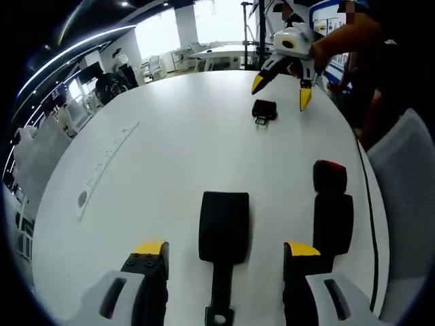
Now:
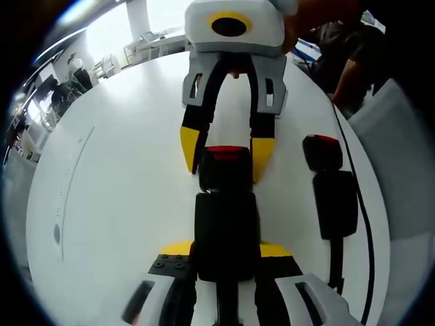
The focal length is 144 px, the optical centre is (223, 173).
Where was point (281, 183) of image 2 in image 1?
[287, 196]
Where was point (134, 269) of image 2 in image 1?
[146, 238]
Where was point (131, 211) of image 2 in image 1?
[160, 193]
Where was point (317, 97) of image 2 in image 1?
[342, 128]
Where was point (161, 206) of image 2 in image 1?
[186, 193]
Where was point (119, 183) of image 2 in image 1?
[155, 169]
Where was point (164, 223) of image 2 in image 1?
[184, 207]
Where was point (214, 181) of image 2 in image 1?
moved
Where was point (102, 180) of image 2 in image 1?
[140, 164]
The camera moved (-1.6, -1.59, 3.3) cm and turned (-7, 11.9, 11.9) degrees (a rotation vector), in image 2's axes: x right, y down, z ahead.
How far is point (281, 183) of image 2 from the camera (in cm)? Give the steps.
Match in image 1: (287, 196)
Lens distortion: too large to triangulate
Estimated depth ≈ 14.8 cm
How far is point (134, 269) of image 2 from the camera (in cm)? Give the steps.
Match in image 1: (146, 238)
Lens distortion: too large to triangulate
Estimated depth ≈ 10.5 cm
